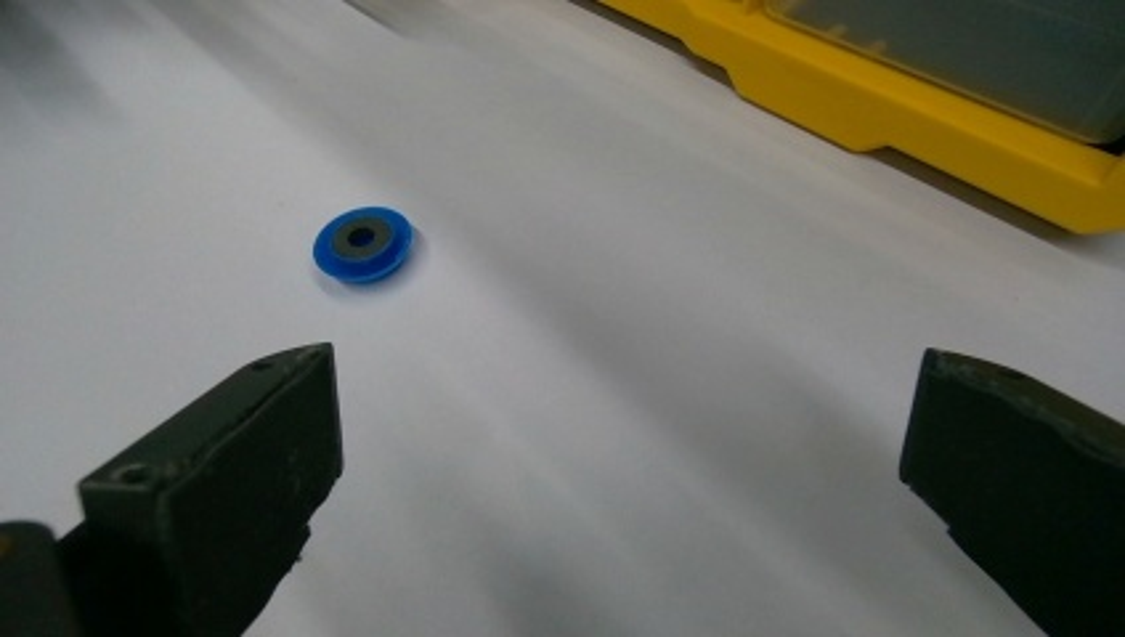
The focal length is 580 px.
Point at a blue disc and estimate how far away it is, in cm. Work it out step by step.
Pixel: (364, 240)
Endpoints: (314, 245), (409, 245)
Apparent size = 409 - 314 = 95 px
True size: about 2.9 cm
Depth = focal length * true size / apparent size = 580 * 2.9 / 95 = 17.7 cm
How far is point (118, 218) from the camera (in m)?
0.192
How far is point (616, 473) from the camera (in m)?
0.136
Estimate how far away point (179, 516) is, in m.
0.056
